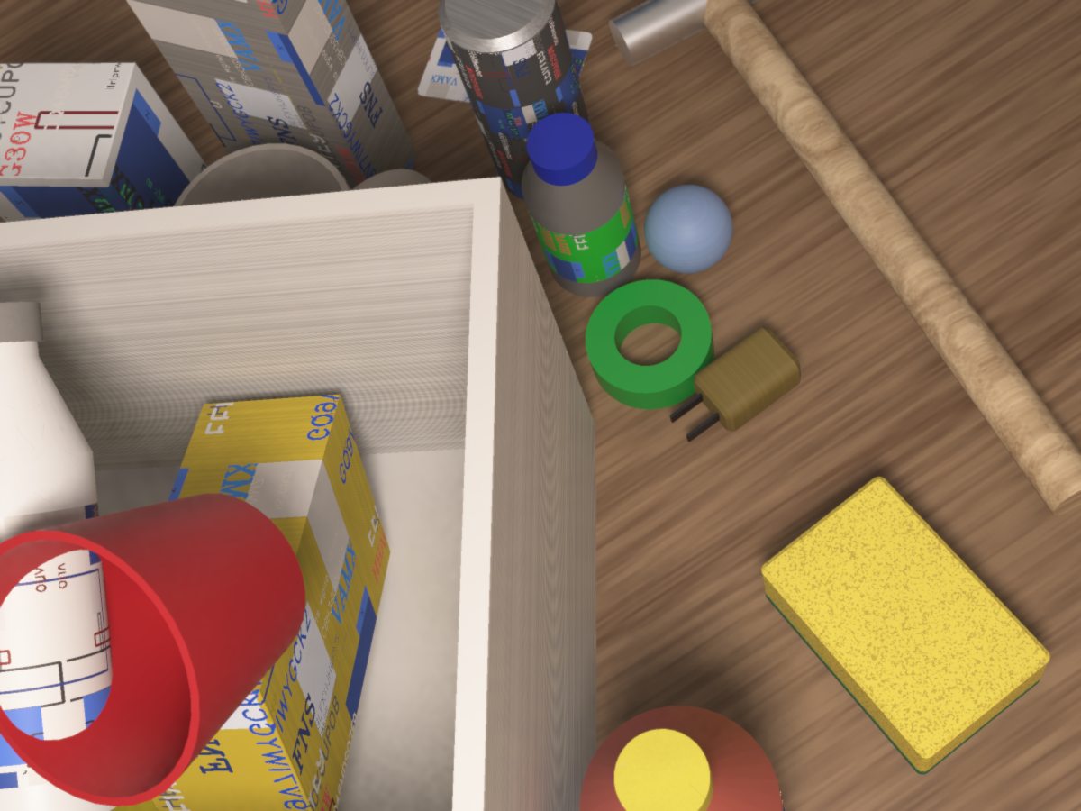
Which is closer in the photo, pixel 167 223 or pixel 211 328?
pixel 167 223

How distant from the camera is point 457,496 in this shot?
28.14 inches

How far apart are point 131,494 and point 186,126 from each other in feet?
0.721

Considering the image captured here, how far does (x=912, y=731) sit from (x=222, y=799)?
10.64 inches

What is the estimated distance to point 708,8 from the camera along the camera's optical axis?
2.559 ft

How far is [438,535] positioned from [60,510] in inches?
9.52

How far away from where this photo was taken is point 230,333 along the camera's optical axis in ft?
2.018

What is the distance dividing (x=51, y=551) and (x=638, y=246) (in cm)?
35.2

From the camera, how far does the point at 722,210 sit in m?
0.716

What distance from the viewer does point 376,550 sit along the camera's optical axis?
2.248 feet

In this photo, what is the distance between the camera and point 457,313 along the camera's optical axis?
1.956 feet

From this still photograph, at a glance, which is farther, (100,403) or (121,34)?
(121,34)

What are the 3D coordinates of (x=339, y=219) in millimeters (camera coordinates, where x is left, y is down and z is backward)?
(71, -66, -532)

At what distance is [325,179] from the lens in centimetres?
71.6

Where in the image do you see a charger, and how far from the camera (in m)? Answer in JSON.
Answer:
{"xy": [743, 382], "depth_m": 0.689}

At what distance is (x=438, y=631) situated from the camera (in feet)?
2.261

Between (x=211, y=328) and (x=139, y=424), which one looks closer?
(x=211, y=328)

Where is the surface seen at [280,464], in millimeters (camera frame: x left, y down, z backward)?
(107, 24, -617)
